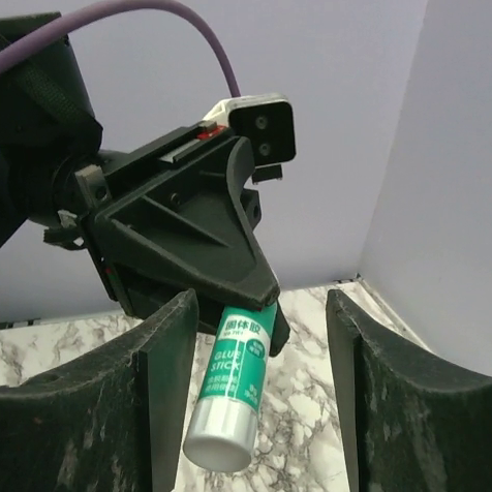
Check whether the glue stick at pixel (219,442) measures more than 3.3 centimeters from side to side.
No
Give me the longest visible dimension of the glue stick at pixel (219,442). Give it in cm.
Approx. 5.0 centimeters
